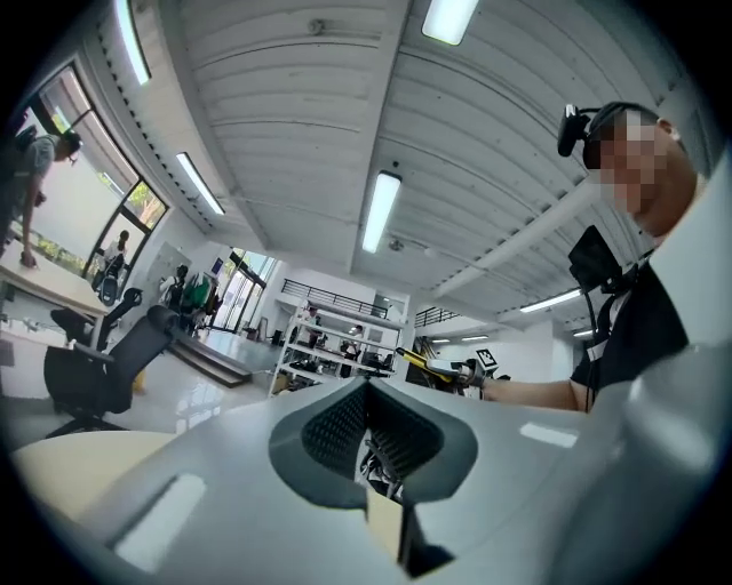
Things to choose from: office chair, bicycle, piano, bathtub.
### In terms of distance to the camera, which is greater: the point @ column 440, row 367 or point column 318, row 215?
point column 318, row 215

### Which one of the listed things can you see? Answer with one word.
Chair

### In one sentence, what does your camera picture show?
It shows a fisheye view of a bright workshop-like room, with dark gripper jaws in front, a person in headgear on the right and others working in the background.

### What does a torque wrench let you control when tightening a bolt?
How tightly it is turned

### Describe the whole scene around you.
You are in a bright, white industrial-style room with a ribbed ceiling and long strip lights. A person wearing headgear is close by on the right, while another leans over a table by the windows on the left. Black office chairs, a white shelving unit and a few more people are further back, and dark textured gripper jaws are in the foreground.

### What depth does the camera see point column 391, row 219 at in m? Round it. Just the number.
2.1

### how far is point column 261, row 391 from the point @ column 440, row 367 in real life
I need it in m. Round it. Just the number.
3.2

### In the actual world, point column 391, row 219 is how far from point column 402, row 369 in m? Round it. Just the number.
2.6

